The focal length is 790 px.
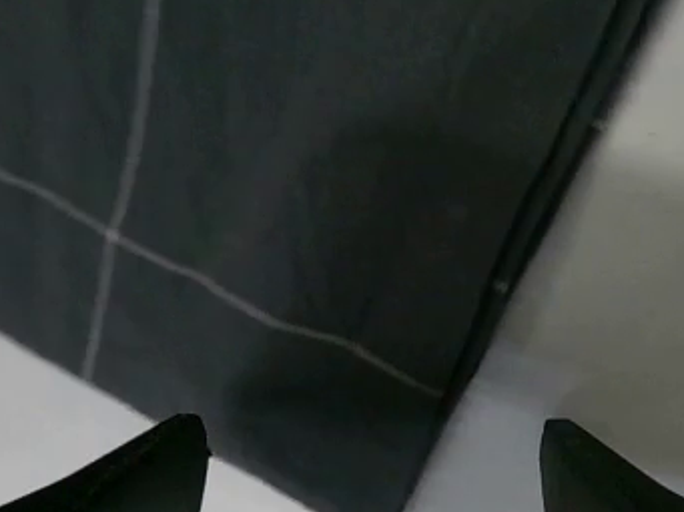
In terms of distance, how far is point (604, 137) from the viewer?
0.116 metres

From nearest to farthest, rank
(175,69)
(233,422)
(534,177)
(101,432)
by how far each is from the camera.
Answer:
(534,177), (175,69), (233,422), (101,432)

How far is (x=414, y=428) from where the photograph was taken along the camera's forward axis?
0.149 meters

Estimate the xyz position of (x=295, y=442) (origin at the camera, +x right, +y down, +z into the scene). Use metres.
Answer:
(-0.010, 0.040, 0.166)

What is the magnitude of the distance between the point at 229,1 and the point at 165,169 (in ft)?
0.114

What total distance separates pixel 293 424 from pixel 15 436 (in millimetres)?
94

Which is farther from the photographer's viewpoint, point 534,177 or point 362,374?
point 362,374

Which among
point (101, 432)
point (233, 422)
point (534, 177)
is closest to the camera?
point (534, 177)

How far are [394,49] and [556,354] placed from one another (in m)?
0.057

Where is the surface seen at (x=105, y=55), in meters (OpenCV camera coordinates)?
(-0.042, -0.035, 0.148)

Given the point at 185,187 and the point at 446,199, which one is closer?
the point at 446,199

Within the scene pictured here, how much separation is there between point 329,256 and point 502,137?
39 mm

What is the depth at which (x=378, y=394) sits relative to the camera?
0.149 meters

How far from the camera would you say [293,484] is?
0.567 feet

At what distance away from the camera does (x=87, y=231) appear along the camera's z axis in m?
0.167

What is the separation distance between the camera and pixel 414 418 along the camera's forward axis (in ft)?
0.485

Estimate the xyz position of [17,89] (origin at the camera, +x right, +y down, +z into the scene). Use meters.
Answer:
(-0.062, -0.032, 0.160)

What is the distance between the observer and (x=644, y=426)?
0.133 m

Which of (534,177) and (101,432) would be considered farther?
(101,432)

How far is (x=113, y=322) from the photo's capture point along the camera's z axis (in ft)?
0.576

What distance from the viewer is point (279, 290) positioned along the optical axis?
0.150 m

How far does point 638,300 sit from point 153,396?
11.0cm

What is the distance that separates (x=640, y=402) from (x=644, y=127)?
1.90 inches
